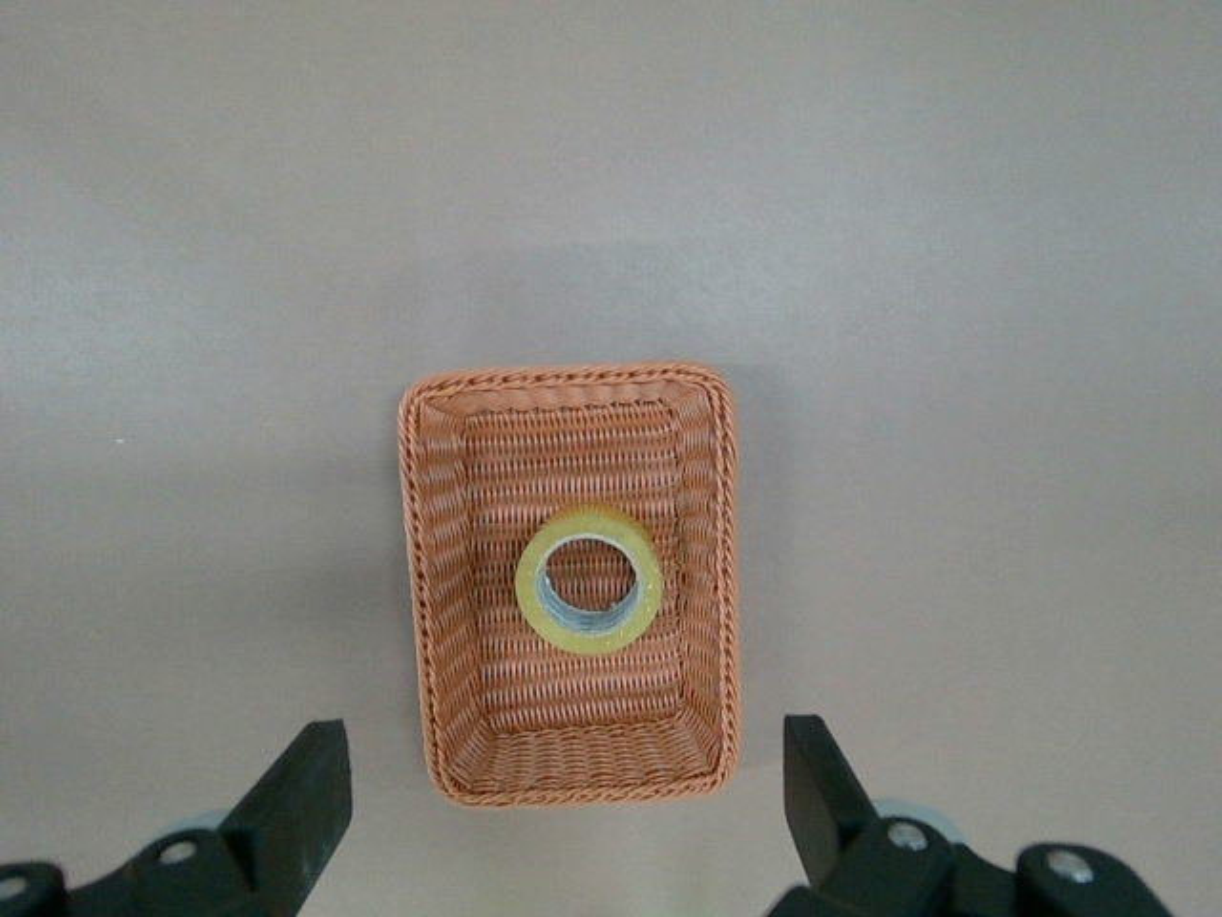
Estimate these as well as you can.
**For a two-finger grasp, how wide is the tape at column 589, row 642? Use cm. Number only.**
10.9

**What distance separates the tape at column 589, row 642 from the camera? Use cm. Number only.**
56.9

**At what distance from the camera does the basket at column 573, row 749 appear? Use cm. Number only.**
61.1

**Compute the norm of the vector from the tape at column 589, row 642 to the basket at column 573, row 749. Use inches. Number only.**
4.3

